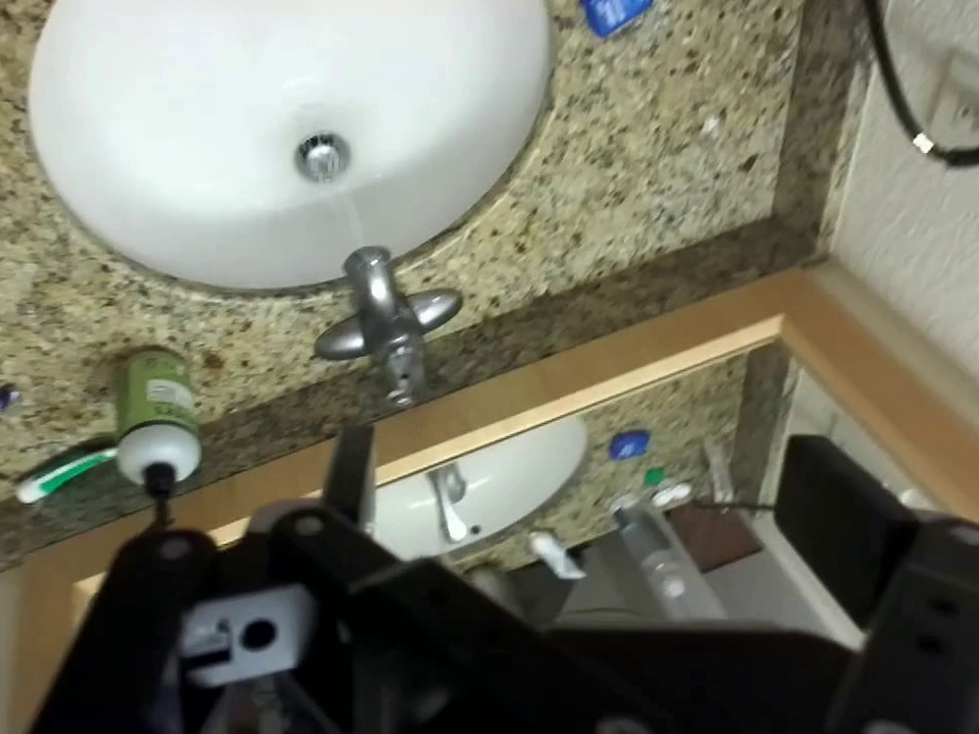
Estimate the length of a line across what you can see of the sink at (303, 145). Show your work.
Actual size ≈ 39.7 cm
Endpoints: (34, 145), (525, 145)
Size in the image = 525 - 34 = 491 px
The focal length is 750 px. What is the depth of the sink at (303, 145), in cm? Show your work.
Distance from the camera = focal length * actual size / size in the image = 750 * 39.7 / 491 = 60.6 cm
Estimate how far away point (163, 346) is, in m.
0.71
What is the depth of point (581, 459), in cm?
107.3
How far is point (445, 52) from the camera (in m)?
0.59
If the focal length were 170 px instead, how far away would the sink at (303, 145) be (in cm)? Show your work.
Distance from the camera = focal length * actual size / size in the image = 170 * 39.7 / 491 = 13.7 cm
